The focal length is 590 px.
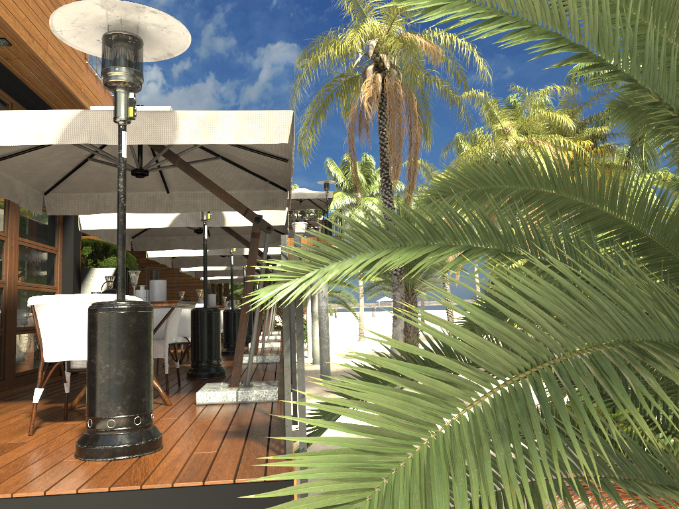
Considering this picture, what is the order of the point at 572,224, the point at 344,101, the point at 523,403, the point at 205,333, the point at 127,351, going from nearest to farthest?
the point at 523,403, the point at 127,351, the point at 572,224, the point at 205,333, the point at 344,101

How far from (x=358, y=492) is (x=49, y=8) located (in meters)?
7.00

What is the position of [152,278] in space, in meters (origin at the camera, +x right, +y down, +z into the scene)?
(-1.44, 0.27, 4.55)

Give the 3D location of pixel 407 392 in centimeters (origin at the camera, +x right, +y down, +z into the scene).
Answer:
(13, 29, 113)

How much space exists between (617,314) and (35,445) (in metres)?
2.92

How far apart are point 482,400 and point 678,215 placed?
7.39 ft

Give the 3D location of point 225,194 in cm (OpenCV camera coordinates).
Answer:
(-91, -39, 469)

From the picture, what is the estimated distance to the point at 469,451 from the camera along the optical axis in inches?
41.9

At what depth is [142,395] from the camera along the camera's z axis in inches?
111

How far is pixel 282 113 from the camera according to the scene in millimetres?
3599

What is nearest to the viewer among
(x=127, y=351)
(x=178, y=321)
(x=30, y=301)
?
(x=127, y=351)

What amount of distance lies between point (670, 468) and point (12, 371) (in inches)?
223

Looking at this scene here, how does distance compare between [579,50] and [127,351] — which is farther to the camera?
[127,351]

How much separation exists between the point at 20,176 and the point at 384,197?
13.7 meters

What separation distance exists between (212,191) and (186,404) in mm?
1638

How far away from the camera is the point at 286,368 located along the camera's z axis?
261 centimetres

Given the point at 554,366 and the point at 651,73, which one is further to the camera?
the point at 651,73

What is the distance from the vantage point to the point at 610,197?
310cm

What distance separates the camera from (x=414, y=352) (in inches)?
46.8

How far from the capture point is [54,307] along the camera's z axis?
3.36 meters

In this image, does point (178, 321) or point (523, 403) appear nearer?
point (523, 403)

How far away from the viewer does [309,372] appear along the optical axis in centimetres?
2335

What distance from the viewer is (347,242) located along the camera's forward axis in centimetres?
261
